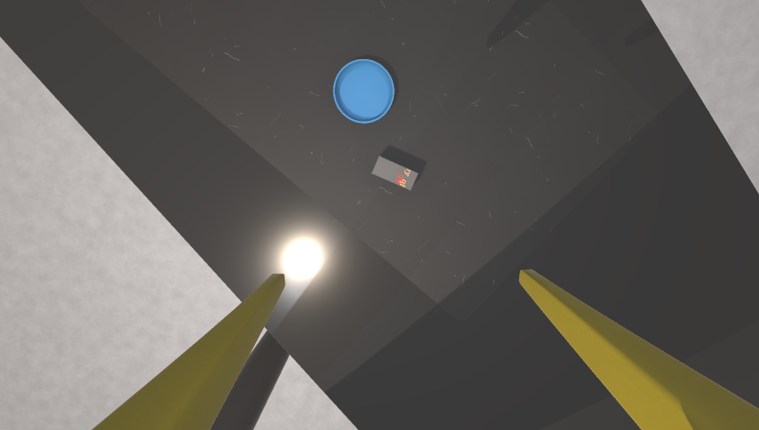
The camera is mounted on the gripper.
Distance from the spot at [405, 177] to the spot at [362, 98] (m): 0.122
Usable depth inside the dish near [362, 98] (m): 0.013
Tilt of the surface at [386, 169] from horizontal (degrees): 0
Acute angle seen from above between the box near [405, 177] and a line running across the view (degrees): 24
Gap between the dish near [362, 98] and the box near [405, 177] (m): 0.045
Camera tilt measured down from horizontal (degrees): 82
